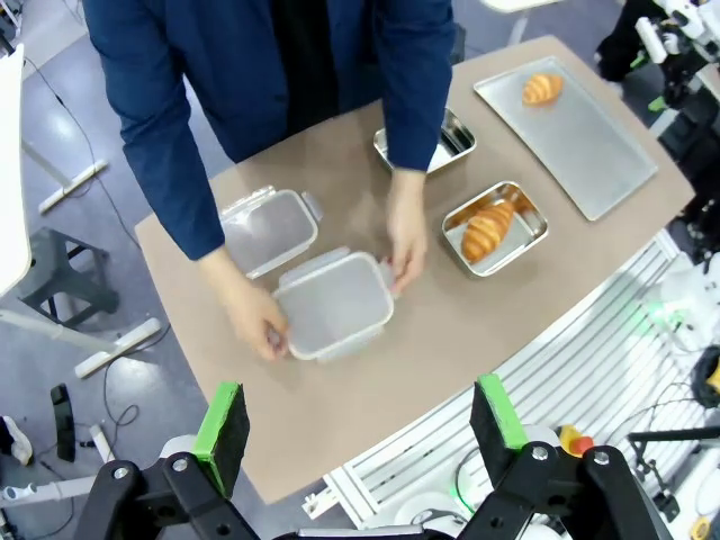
Please check if the bread near (488, 225)'s width goes beyond 4 cm. -> yes
How much distance lies between the bread near (488, 225) and the tray near (599, 163), point to point? (Unit: cm) Just the number. -> 37.3
depth of the metal tin near (529, 227)
(Unit: cm) Just the number. -> 73.8
